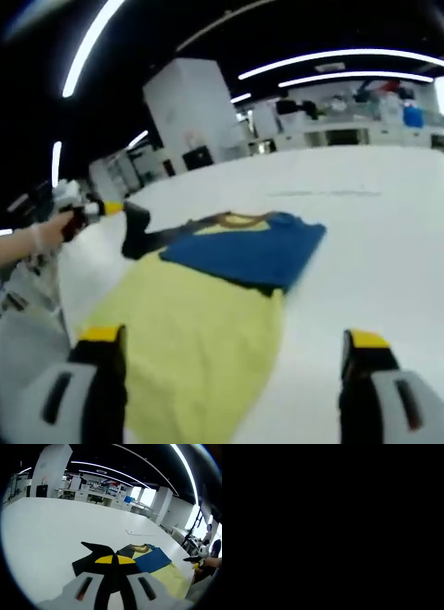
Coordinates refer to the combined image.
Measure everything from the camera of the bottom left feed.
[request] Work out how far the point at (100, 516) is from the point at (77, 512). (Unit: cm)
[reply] 20.0
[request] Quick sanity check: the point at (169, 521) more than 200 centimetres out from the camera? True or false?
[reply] true
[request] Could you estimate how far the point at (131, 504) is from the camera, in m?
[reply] 2.547
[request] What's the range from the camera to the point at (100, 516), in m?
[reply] 0.590
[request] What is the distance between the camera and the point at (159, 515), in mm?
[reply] 3824
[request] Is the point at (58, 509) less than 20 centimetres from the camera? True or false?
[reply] false
